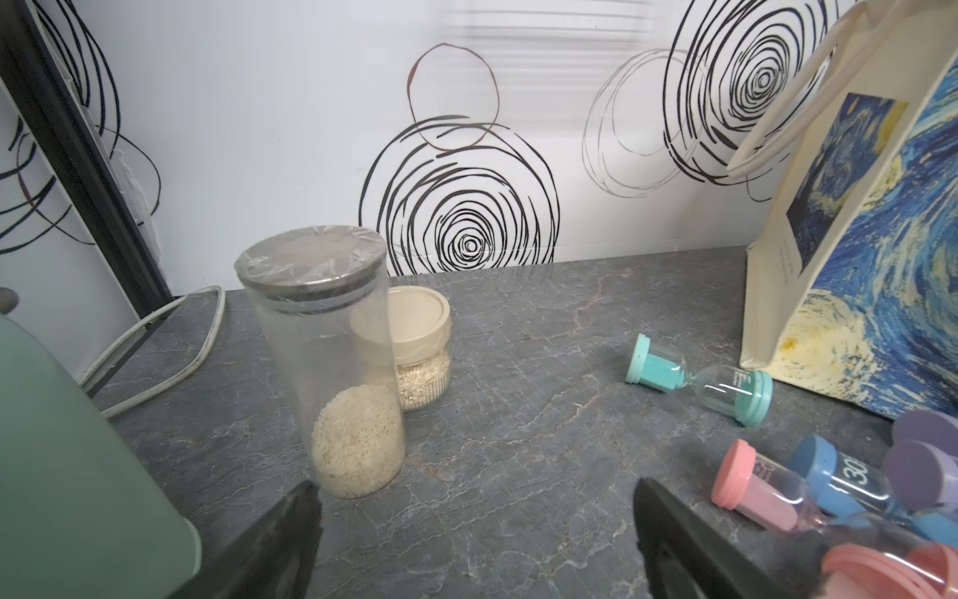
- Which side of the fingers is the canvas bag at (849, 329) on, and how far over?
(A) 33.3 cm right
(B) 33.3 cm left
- (A) 33.3 cm right
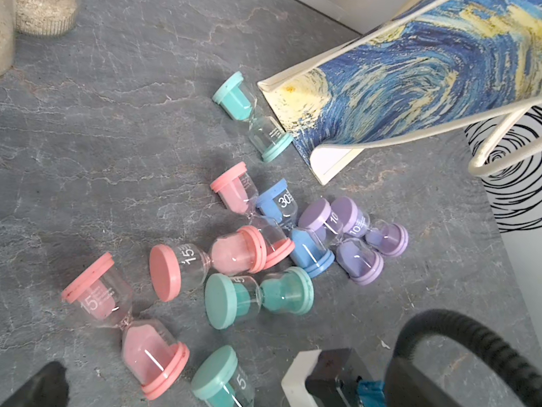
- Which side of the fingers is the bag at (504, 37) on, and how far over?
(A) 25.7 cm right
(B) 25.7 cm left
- (A) 25.7 cm right
